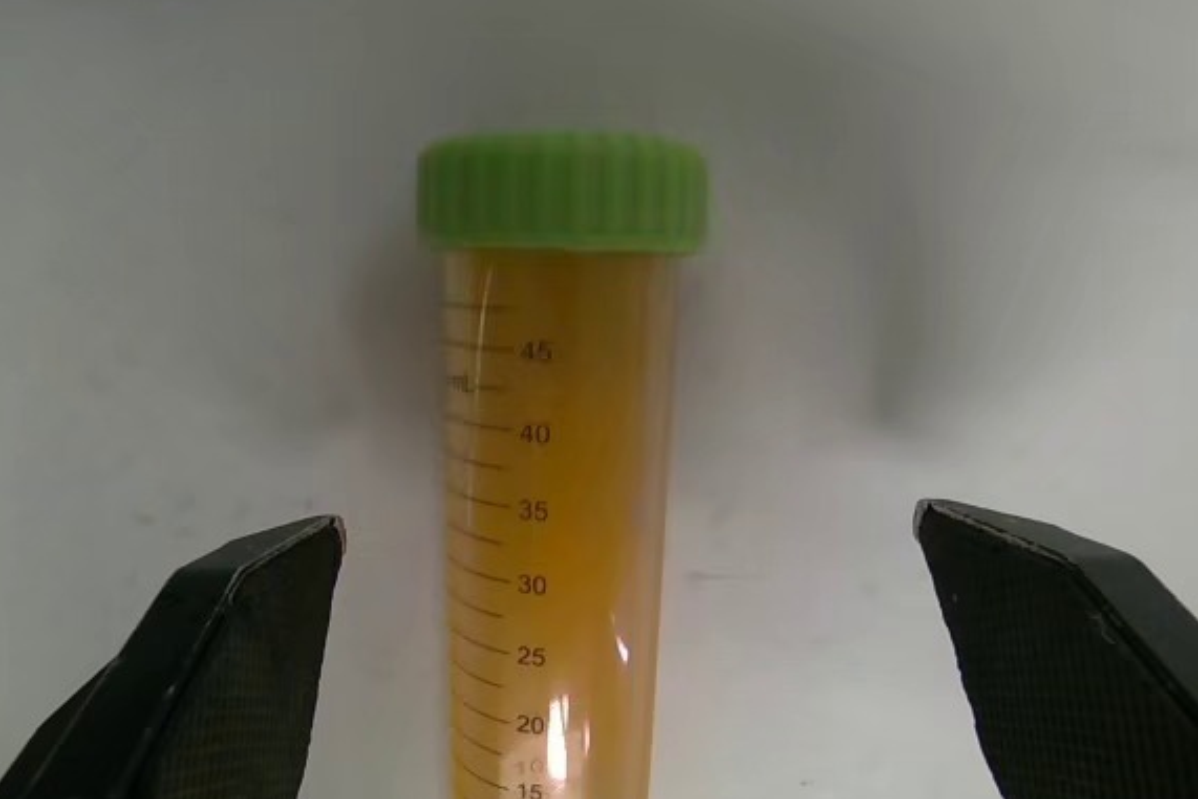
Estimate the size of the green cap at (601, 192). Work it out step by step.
True span ≈ 3.3 cm
Edge pixels: (420, 187), (706, 196)
Span in the image = √((706 − 420)² + (196 − 187)²) = 286 px
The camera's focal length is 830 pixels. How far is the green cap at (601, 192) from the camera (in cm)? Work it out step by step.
Distance from the camera = focal length × true span ÷ span in the image = 830 × 3.3 ÷ 286 = 9.6 cm
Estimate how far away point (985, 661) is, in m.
0.084
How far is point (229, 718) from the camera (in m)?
0.068
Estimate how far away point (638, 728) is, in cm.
11.8
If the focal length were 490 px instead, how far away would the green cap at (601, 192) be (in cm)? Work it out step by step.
Distance from the camera = focal length × true span ÷ span in the image = 490 × 3.3 ÷ 286 = 5.7 cm
